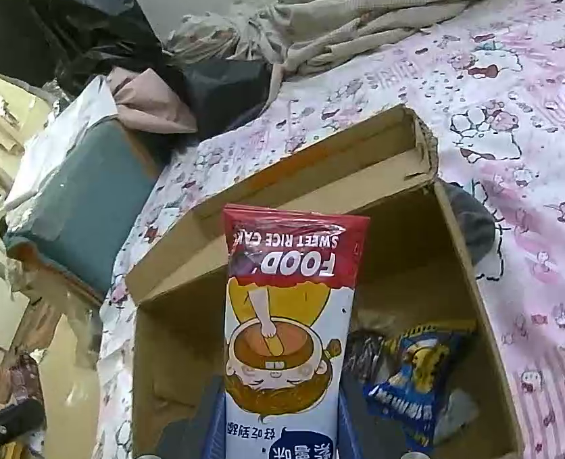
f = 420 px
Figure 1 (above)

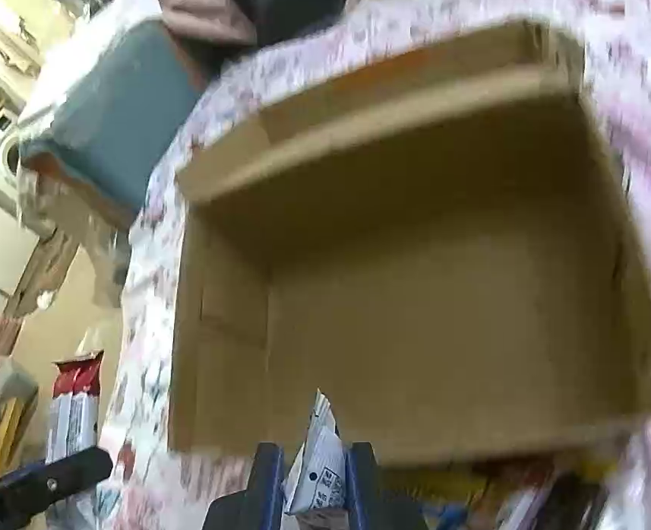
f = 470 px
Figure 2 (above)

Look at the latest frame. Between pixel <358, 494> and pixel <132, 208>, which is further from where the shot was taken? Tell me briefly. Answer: Probably pixel <132, 208>.
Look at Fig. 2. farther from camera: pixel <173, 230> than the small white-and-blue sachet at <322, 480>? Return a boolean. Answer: true
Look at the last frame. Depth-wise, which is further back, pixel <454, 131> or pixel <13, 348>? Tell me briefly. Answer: Pixel <13, 348>.
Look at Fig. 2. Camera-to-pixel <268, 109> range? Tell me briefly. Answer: 46.4 cm, roughly.
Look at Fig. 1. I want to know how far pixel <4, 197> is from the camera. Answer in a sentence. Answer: I'd estimate 256.5 cm.
